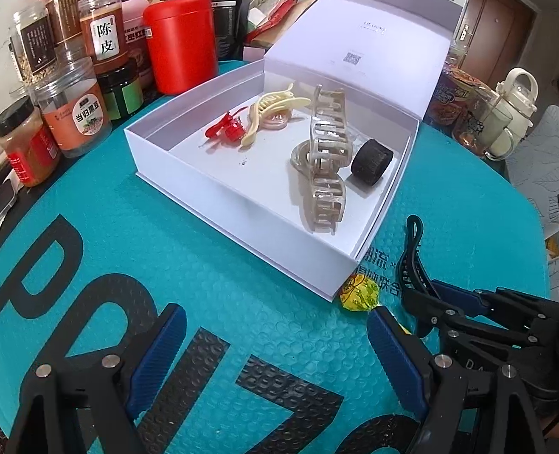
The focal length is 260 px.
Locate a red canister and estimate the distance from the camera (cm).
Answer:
[180,50], 27.9 cm

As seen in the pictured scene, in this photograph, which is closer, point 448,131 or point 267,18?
point 267,18

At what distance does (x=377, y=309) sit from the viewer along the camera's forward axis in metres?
0.105

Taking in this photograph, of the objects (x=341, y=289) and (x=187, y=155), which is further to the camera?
(x=187, y=155)

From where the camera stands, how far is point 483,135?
0.316 meters

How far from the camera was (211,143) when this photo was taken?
10.48 inches

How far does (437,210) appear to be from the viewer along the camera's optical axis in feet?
0.822

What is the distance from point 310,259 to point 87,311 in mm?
174

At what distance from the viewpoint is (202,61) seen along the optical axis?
0.311 m

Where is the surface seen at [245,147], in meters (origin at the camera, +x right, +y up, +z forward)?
(-0.036, 0.084, 0.267)

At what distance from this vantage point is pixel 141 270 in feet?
0.591

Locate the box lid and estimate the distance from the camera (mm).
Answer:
(364, 46), 275 mm

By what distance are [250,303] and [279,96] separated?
23.3 centimetres

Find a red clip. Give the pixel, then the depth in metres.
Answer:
(227, 130), 0.257 metres

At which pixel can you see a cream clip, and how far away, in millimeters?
(271, 111), 283 millimeters

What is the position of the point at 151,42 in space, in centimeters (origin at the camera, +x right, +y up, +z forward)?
(-17.5, 26.0, 26.2)

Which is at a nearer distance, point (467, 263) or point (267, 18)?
point (467, 263)

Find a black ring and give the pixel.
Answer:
(372,162)

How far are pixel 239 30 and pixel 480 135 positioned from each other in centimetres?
44.6

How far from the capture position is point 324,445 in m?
0.123

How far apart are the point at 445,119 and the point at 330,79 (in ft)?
0.875

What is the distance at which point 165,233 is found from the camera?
20.1 cm
